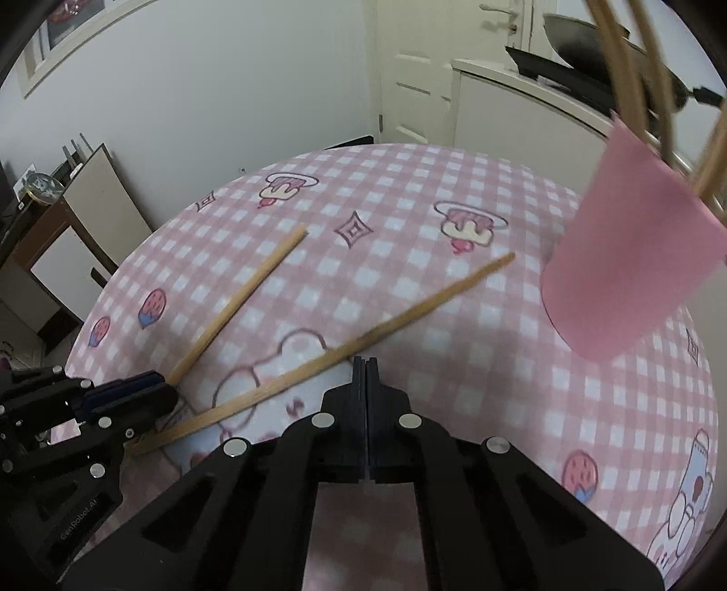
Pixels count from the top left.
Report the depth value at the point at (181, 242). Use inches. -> 8 in
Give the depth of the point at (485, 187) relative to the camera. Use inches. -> 8 in
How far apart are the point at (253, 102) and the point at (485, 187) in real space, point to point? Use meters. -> 1.34 m
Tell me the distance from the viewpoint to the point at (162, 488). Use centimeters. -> 9 cm
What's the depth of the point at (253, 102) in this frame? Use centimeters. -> 104 cm
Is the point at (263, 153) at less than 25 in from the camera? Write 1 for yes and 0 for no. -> 0
